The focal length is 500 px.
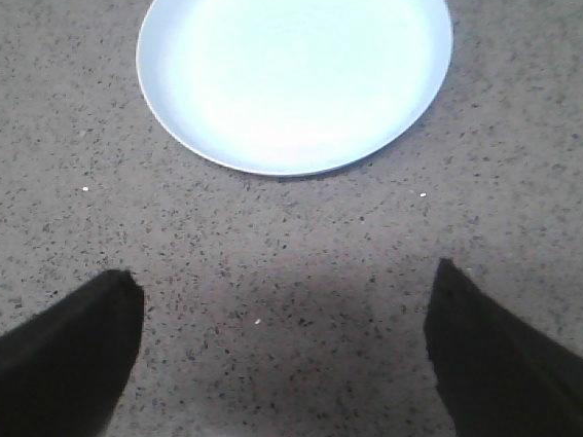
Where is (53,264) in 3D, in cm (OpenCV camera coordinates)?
(-12.9, 2.5, 27.5)

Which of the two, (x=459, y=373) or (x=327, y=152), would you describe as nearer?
(x=459, y=373)

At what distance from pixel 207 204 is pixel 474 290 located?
20.1 cm

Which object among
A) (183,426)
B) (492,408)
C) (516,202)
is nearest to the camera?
(492,408)

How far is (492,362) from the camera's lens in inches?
3.38

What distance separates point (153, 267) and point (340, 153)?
11.8cm

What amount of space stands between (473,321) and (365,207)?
179 mm

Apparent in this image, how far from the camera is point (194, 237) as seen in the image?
0.896 feet

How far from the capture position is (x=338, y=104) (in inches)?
11.58

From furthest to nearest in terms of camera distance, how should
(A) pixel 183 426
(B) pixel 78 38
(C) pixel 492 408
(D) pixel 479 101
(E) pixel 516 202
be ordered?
(B) pixel 78 38
(D) pixel 479 101
(E) pixel 516 202
(A) pixel 183 426
(C) pixel 492 408

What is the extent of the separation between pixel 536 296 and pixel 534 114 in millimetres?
102

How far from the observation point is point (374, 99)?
0.959 ft

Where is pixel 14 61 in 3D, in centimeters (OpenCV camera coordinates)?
(-18.5, -10.5, 33.3)

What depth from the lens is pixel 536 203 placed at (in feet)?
0.851

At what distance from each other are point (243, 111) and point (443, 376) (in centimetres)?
22.7

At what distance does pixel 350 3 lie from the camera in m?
0.321

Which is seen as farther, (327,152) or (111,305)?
(327,152)

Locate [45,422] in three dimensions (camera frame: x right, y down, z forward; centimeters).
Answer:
(-3.7, 3.0, 7.7)

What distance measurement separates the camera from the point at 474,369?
9.1 centimetres

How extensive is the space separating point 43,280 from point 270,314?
125 mm

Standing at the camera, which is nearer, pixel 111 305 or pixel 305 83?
pixel 111 305

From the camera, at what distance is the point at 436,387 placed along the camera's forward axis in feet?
0.765

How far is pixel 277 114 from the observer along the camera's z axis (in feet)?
0.972
